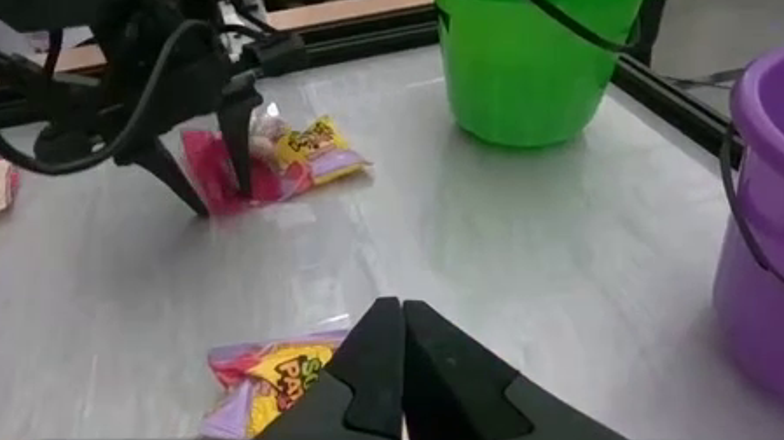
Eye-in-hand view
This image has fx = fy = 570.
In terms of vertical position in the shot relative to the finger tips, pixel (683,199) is further up.
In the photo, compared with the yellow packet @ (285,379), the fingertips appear higher.
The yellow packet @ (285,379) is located 184 mm from the end effector's fingertips.
